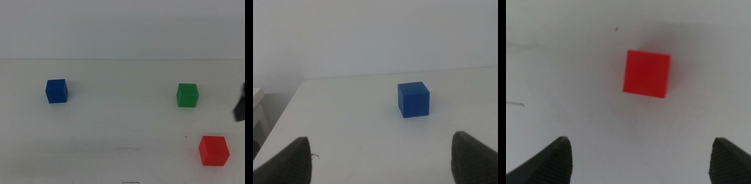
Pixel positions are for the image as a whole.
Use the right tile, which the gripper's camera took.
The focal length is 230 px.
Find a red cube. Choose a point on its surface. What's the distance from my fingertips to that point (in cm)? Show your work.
Where the fingertips would meet: pixel (639, 155), depth ≈ 11.9 cm
Red cube: pixel (647, 72), depth ≈ 24.9 cm
Ahead = object depth - fingertip depth = 24.9 - 11.9 = 13.0 cm
Right of the fingertips ≈ 1.7 cm
Down from the fingertips ≈ -5.4 cm
Distance = √(ahead² + right² + down²) = √(13.0² + 1.7² + (-5.4)²) = 14.2 cm
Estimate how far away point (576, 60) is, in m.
0.318
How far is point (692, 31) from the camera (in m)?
0.293
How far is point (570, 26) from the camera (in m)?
0.316
